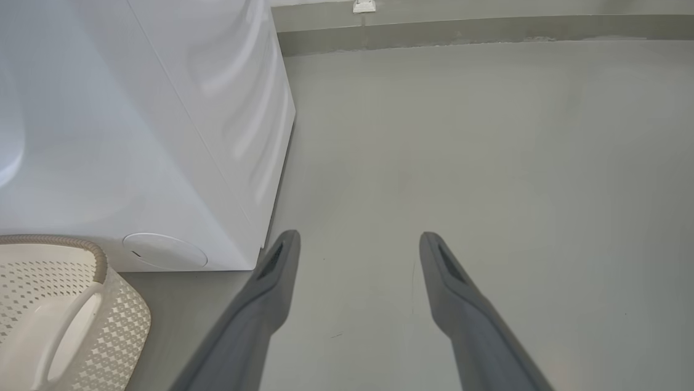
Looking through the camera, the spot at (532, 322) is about 0.353 m away.
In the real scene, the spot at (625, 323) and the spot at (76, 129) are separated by 0.592 m, point to point.
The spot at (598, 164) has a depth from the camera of 0.492 m.
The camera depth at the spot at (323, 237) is 0.466 m.
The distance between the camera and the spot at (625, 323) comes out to 0.337 m.
